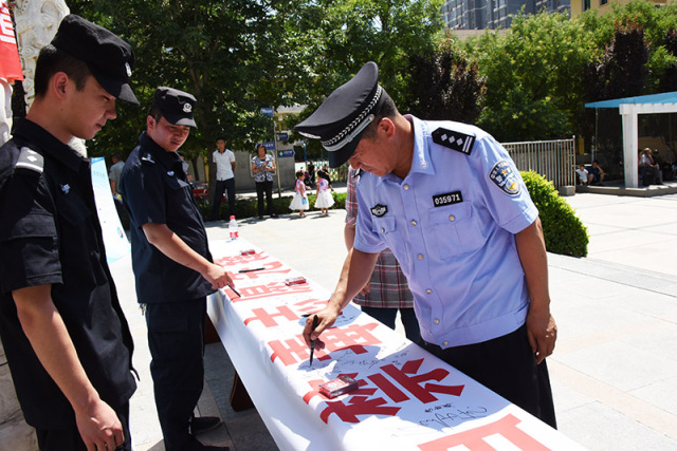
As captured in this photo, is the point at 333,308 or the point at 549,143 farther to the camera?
the point at 549,143

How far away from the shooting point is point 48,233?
56.0 inches

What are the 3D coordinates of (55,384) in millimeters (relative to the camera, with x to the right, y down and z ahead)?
(-870, 491, 1563)

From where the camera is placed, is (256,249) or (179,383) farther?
(256,249)

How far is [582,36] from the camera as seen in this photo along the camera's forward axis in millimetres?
23906

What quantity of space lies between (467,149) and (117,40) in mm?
1246

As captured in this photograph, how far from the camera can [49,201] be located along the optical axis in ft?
4.86

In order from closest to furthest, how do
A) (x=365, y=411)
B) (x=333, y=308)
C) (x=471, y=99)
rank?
(x=365, y=411) < (x=333, y=308) < (x=471, y=99)

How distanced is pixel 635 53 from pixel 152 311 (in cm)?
2335

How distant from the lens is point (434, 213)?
1.83 metres

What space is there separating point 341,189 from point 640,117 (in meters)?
11.4

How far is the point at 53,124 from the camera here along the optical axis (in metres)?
1.60

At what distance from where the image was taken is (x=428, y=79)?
2033cm

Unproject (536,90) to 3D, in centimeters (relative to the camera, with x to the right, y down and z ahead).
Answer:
(918, -627, 2355)

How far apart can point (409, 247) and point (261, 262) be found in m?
2.43

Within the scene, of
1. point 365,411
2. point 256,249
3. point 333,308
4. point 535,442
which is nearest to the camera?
point 535,442

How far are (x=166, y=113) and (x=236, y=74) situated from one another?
439 inches

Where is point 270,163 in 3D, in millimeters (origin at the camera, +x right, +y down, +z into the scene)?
(-1705, -1559, 12711)

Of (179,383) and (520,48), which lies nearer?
(179,383)

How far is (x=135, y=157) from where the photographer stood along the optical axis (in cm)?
269

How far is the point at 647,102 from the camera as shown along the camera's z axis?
16016 millimetres

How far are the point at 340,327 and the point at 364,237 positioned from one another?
19.8 inches

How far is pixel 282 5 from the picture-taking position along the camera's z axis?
13.8 meters
